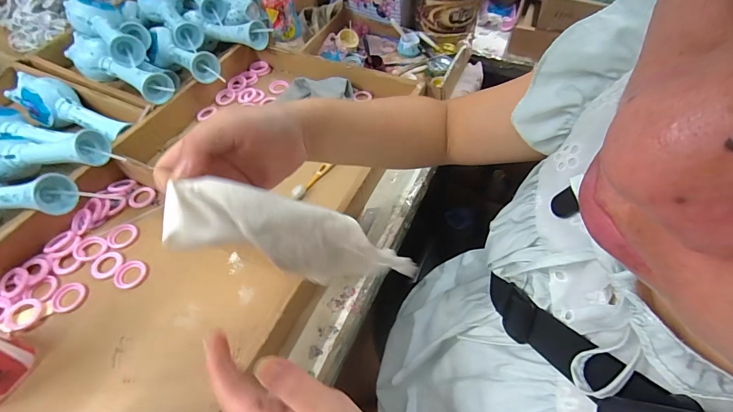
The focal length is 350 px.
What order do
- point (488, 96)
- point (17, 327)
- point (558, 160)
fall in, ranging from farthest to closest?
point (17, 327), point (488, 96), point (558, 160)

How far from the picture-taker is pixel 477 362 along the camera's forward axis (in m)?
0.310

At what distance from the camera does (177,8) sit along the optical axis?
2.290ft

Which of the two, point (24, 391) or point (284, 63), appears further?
point (284, 63)

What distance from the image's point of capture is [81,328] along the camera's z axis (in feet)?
1.365

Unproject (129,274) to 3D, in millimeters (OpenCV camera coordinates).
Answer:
(-300, 86, 453)

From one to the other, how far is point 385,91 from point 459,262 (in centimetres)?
32.6

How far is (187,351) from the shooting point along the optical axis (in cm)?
39.8

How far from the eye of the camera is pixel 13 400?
0.375 m

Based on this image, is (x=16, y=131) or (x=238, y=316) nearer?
(x=238, y=316)

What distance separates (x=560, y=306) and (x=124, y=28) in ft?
2.556

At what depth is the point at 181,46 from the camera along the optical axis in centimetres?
65.0

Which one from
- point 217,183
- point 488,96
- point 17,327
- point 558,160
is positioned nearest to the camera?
point 217,183

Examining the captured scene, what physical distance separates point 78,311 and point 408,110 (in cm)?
45.3

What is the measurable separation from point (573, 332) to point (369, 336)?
1.445 feet

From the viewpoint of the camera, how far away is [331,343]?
401 millimetres

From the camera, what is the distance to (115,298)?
1.432 feet

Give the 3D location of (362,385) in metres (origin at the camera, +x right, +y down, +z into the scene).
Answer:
(-0.006, 0.304, 0.600)

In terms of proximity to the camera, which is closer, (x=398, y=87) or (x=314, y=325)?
(x=314, y=325)

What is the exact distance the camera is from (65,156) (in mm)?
479

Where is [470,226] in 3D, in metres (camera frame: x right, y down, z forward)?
(0.318, 0.063, 1.070)

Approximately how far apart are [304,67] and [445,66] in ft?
0.900

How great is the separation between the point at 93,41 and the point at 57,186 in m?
0.319
